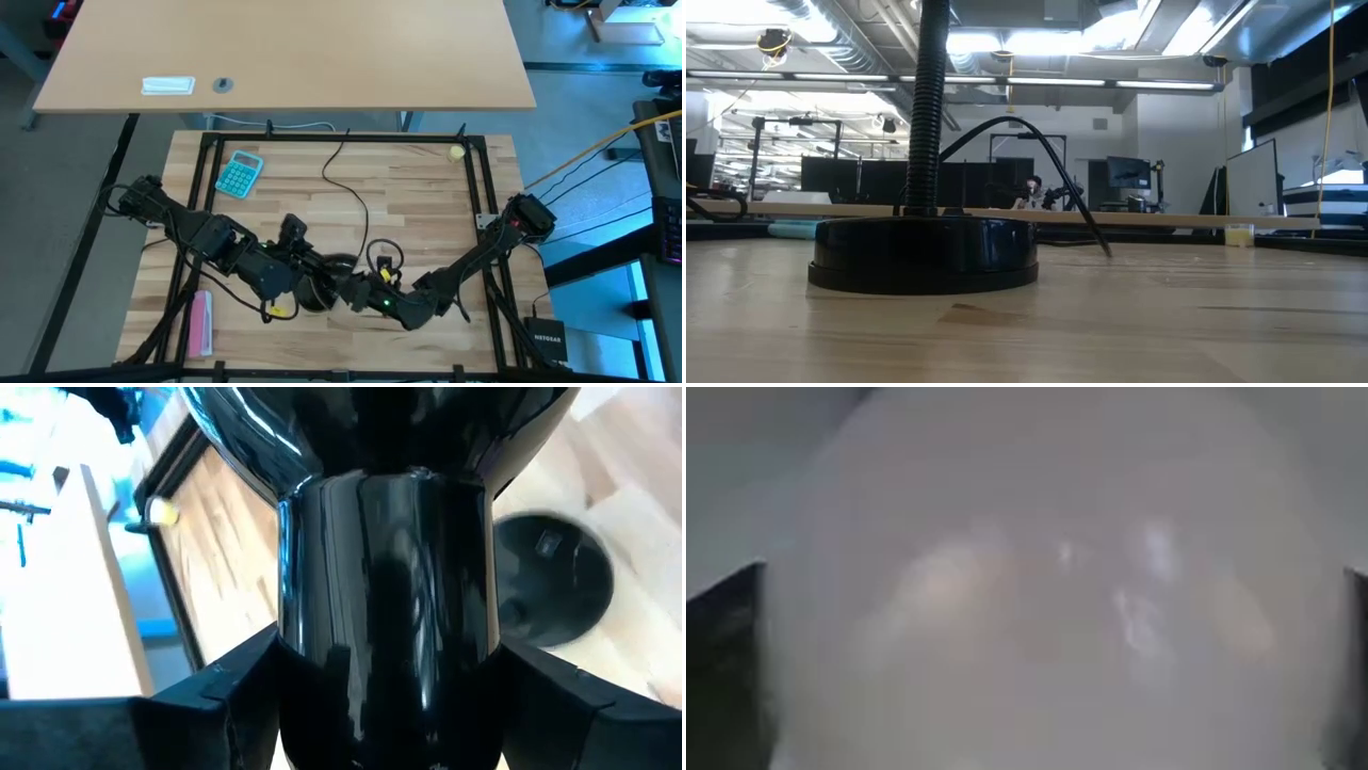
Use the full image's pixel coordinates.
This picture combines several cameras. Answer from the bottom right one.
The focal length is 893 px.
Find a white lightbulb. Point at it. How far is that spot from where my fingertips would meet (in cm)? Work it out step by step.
Where the fingertips would meet: pixel (1056, 599), depth ≈ 10.9 cm
White lightbulb: pixel (1051, 593), depth ≈ 8.7 cm
Forward = object depth - fingertip depth = 8.7 - 10.9 = -2.2 cm
Right of the fingertips ≈ -0.3 cm
Down from the fingertips ≈ -0.4 cm
Distance = sqrt(forward^2 + right^2 + down^2) = sqrt((-2.2)^2 + (-0.3)^2 + (-0.4)^2) = 2.3 cm
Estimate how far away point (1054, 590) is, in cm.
8.7
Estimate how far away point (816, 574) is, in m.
0.093
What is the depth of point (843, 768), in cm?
9.1
